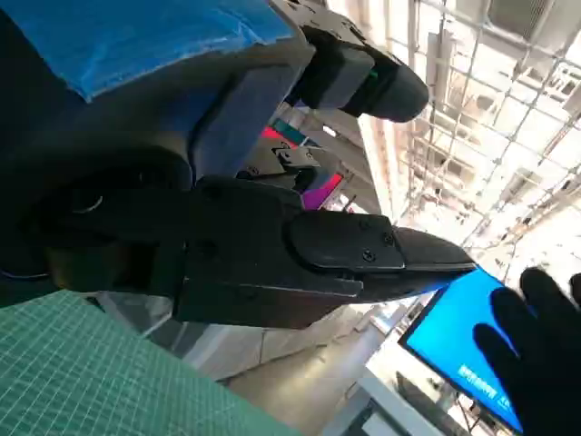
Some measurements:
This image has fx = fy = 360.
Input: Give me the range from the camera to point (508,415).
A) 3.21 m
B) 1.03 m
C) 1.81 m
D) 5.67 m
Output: B)
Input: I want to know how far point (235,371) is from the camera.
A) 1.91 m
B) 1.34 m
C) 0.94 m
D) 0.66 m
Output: A)
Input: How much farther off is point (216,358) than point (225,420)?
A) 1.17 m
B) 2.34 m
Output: A)
